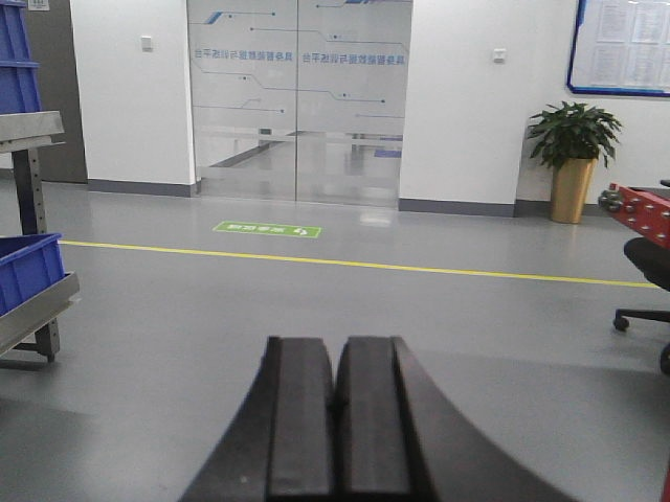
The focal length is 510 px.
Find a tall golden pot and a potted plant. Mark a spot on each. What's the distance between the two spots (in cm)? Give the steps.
Tall golden pot: at (571, 182), depth ≈ 408.7 cm
Potted plant: at (576, 133), depth ≈ 385.5 cm
Offset in the image plane ≈ 35.0 cm
Depth offset = 408.7 - 385.5 = 23.2 cm
Distance = sqrt(offset in the image plane^2 + depth offset^2) = sqrt(35.0^2 + 23.2^2) = 42.0 cm
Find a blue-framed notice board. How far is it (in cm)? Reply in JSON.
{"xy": [620, 58], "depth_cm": 410.8}
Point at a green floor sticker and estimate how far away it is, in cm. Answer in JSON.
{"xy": [266, 229], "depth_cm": 370.9}
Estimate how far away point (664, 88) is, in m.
4.120
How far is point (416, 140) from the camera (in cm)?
426.4
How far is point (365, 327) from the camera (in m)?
2.247
